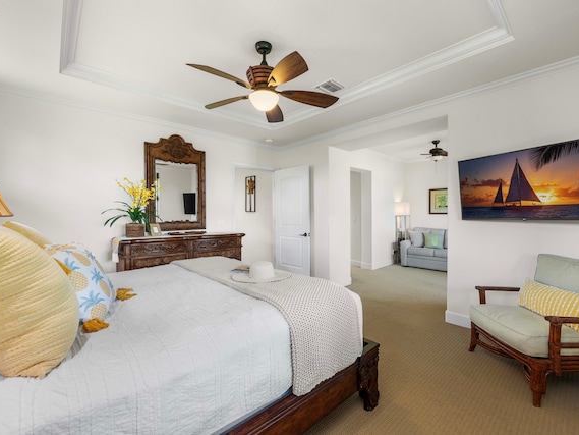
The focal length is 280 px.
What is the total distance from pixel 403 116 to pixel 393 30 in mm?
1524

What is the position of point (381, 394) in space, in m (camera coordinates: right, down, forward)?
(0.66, 1.27, 2.02)

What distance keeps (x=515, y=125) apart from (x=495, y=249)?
1.25 meters

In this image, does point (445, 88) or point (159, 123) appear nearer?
point (445, 88)

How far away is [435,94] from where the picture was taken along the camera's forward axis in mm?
3073

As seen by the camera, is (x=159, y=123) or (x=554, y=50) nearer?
(x=554, y=50)

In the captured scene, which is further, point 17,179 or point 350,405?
point 17,179

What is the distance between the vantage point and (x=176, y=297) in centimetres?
172

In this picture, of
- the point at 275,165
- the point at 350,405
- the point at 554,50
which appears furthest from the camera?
the point at 275,165

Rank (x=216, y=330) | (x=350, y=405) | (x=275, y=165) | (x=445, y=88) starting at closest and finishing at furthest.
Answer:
(x=216, y=330), (x=350, y=405), (x=445, y=88), (x=275, y=165)

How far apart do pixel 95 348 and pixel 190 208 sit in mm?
3355

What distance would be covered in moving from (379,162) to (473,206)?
11.9ft

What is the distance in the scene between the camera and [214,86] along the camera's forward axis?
10.2 feet

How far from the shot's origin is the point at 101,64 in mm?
2676

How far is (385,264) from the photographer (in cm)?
665

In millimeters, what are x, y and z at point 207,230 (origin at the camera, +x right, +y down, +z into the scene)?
(-1296, 209, 4485)

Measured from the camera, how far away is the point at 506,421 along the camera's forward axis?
1.73 metres

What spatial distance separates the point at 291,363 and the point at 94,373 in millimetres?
830

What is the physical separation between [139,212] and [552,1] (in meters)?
4.25

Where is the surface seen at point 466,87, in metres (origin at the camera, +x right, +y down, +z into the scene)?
(1.85, -1.36, 2.91)

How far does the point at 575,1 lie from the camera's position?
179 centimetres

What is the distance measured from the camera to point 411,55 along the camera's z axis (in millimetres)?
2515

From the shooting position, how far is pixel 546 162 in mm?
2487
